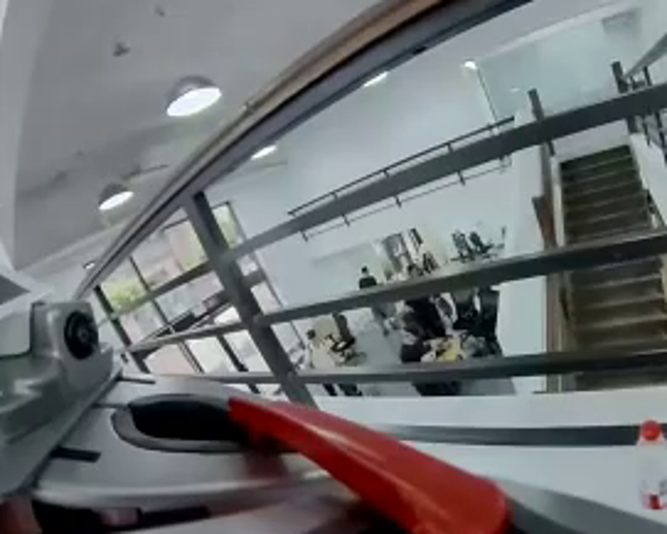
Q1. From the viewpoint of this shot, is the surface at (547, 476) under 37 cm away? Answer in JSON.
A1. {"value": false}

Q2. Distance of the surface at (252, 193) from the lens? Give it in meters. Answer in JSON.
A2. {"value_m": 9.487}

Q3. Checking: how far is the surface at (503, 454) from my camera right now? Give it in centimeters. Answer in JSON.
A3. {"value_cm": 71.3}

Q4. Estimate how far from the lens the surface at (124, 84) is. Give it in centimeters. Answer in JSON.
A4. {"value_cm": 414.6}

